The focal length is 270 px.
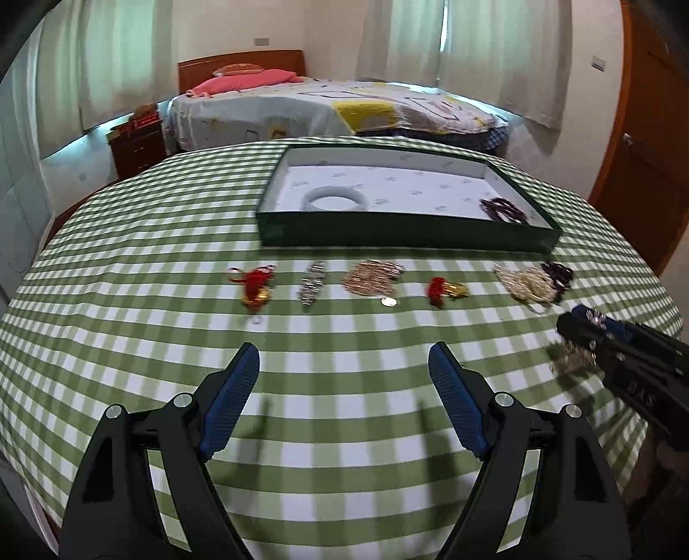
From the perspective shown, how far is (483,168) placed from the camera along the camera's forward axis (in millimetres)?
383

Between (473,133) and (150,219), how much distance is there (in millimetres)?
1336

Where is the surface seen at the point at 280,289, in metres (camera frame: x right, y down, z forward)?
(-0.048, 0.008, 0.197)

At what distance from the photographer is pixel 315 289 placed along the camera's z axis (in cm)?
19.5

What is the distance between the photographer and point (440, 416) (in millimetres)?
129

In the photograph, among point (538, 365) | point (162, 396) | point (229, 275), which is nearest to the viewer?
point (162, 396)

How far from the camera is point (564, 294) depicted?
20.4 centimetres

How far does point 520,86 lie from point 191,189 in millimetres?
1828

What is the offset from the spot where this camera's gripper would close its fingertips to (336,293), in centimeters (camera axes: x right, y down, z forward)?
(-0.6, -2.4, 6.6)

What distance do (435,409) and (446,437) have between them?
0.02 m

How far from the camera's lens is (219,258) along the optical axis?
22.0cm

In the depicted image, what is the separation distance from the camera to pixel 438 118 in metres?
0.83

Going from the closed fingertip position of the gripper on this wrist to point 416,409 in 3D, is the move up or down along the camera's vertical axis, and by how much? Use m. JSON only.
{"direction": "down", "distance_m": 0.039}

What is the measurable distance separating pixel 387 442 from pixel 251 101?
3.320ft

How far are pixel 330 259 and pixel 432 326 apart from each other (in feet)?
0.33

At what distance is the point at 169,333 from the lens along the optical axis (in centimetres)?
16.0

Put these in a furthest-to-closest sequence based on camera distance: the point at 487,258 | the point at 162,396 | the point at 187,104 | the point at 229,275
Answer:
the point at 187,104 → the point at 487,258 → the point at 229,275 → the point at 162,396

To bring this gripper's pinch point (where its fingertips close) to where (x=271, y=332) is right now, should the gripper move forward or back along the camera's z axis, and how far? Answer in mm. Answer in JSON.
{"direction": "forward", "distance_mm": 38}

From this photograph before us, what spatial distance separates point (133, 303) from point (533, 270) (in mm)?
370

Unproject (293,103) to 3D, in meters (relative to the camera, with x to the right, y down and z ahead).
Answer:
(-0.143, -0.487, 0.614)

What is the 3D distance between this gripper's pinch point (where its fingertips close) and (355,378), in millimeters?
30

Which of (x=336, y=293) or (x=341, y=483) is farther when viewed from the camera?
(x=336, y=293)

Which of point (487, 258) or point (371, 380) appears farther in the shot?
point (487, 258)

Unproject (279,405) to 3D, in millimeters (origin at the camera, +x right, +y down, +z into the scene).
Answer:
(-36, 71, 133)

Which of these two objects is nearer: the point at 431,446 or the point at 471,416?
the point at 471,416

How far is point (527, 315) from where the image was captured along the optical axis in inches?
7.26

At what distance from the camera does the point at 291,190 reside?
12.28 inches
